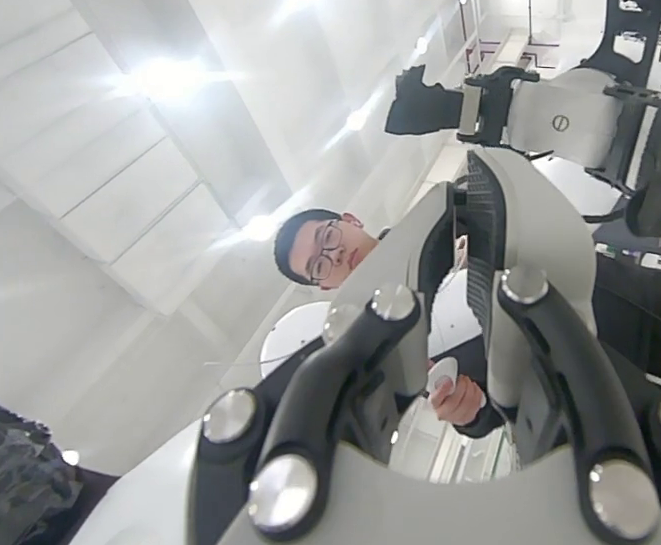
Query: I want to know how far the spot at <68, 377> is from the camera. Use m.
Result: 3.51 m
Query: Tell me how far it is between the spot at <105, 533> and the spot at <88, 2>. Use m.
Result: 3.39 m
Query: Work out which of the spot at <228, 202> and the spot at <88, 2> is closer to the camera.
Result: The spot at <88, 2>
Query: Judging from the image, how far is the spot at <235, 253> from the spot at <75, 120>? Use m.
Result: 1.46 m
